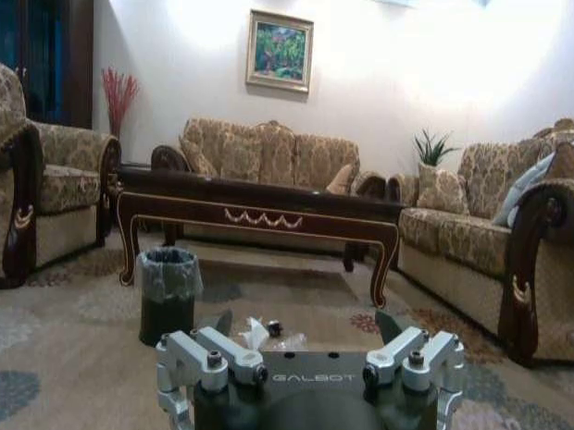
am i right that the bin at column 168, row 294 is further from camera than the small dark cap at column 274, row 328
No
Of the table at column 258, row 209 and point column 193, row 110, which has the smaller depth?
The table at column 258, row 209
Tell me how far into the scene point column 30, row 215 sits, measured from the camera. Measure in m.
1.54 m
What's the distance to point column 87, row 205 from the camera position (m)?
2.02 m
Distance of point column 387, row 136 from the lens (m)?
3.78 m
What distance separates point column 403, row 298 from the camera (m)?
2.04 m
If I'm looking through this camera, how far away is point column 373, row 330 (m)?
1.53 m
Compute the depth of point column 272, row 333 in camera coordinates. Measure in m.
1.34 m
